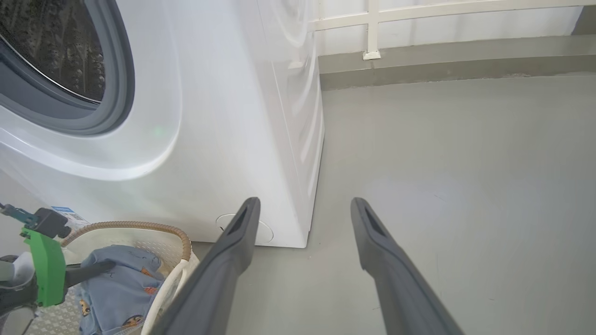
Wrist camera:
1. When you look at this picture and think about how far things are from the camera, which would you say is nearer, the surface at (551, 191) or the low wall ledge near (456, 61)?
the surface at (551, 191)
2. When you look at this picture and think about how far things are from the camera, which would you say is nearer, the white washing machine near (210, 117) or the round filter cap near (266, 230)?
the white washing machine
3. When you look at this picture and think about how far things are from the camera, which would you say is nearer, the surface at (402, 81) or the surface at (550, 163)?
the surface at (550, 163)
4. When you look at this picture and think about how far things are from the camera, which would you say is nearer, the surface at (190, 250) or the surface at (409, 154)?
the surface at (190, 250)
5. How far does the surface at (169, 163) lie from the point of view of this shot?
29.8 cm
